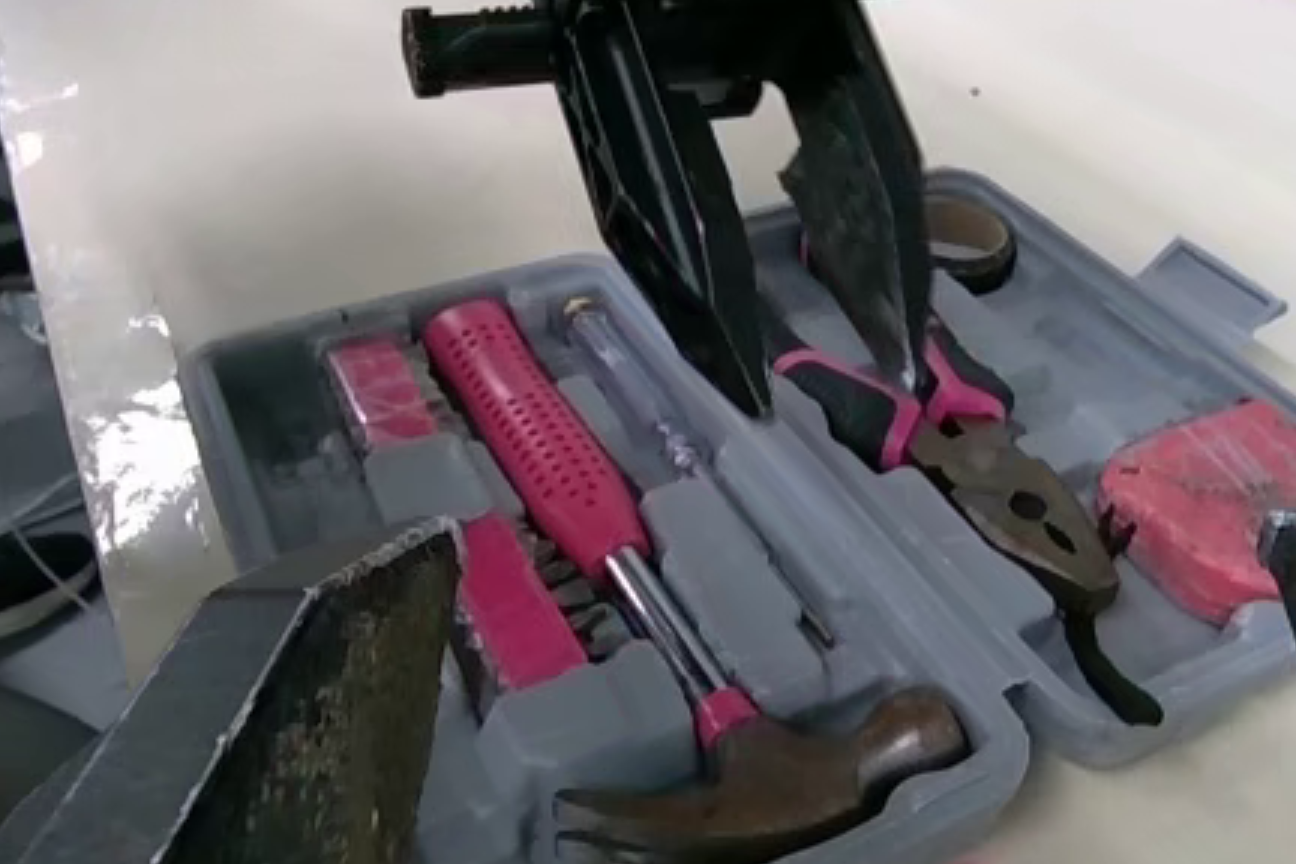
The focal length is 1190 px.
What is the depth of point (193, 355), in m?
0.295
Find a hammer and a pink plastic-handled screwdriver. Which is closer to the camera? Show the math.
Hammer: pixel (781, 790), depth ~ 20.8 cm
Pink plastic-handled screwdriver: pixel (574, 490), depth ~ 26.3 cm
Depths: 20.8 < 26.3
Closer to the camera: hammer
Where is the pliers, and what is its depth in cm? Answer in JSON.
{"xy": [952, 430], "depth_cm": 28.8}
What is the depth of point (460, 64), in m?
0.207
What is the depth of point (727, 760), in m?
0.213
